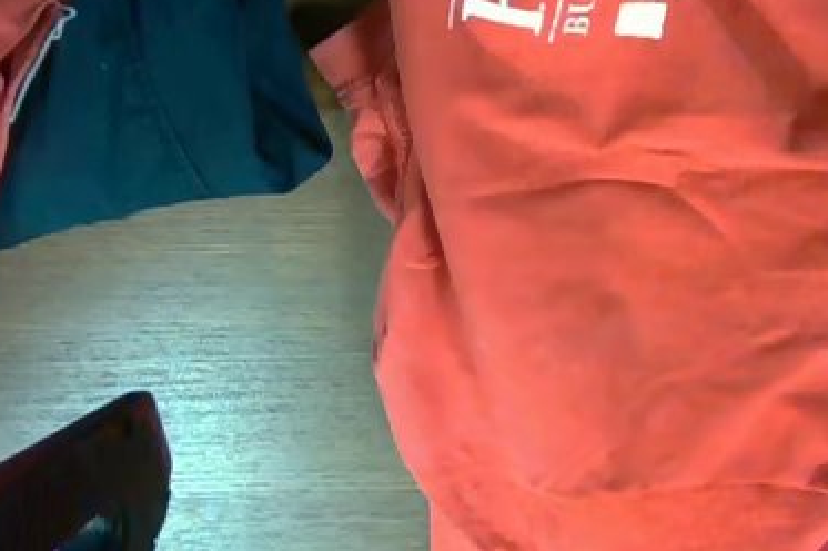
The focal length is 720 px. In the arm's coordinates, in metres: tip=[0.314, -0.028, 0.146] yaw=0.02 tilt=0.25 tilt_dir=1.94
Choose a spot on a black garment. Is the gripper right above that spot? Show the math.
Black garment: at (169, 116)
Spot straight below the gripper: (549, 186)
Gap right in the picture ~ -0.103 m
Gap up in the picture ~ 0.024 m
Picture right, in the arm's axes = (cos(yaw), sin(yaw)) = (cos(0.02), sin(0.02)) = (1.000, 0.020)
Picture up, in the arm's axes = (-sin(yaw), cos(yaw)) = (-0.020, 1.000)
Move = gap right * picture right + gap up * picture up = -0.103 * (1.000, 0.020) + 0.024 * (-0.020, 1.000) = (-0.103, 0.022) m
Target = tip + move = (0.314, -0.028) + (-0.103, 0.022) = (0.211, -0.006) m
Length of the move = sqrt((-0.103)**2 + 0.022**2) = 0.105 m
Lined up (within 0.02 m)? 0.105 >= 0.02, so no
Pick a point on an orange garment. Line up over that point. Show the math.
Orange garment: at (775, 81)
Spot straight below the gripper: (549, 186)
Gap right in the picture ~ 0.070 m
Gap up in the picture ~ 0.033 m
Picture right, in the arm's axes = (cos(yaw), sin(yaw)) = (cos(0.02), sin(0.02)) = (1.000, 0.020)
Picture up, in the arm's axes = (-sin(yaw), cos(yaw)) = (-0.020, 1.000)
Move = gap right * picture right + gap up * picture up = 0.070 * (1.000, 0.020) + 0.033 * (-0.020, 1.000) = (0.069, 0.034) m
Target = tip + move = (0.314, -0.028) + (0.069, 0.034) = (0.383, 0.006) m
Length of the move = sqrt(0.069**2 + 0.034**2) = 0.077 m
Lined up before the move (within 0.02 m)? 0.077 >= 0.02, so no
